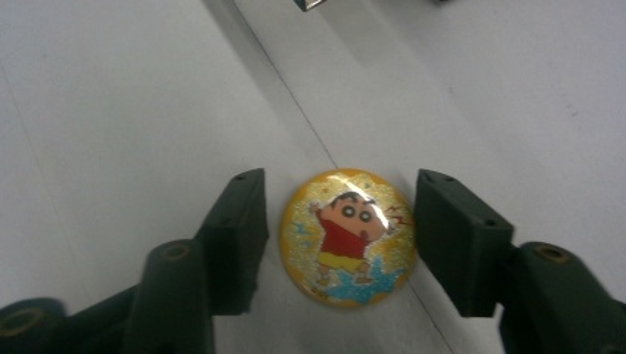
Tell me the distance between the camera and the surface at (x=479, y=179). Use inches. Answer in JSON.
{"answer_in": 4.4}
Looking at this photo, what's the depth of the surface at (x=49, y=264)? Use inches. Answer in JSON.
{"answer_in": 4.2}
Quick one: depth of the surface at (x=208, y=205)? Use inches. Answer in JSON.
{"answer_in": 4.4}
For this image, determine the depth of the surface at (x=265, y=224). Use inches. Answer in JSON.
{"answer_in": 4.1}
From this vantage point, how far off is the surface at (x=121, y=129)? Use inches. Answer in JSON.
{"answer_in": 4.7}
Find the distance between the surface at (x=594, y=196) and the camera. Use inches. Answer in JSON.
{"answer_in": 4.4}
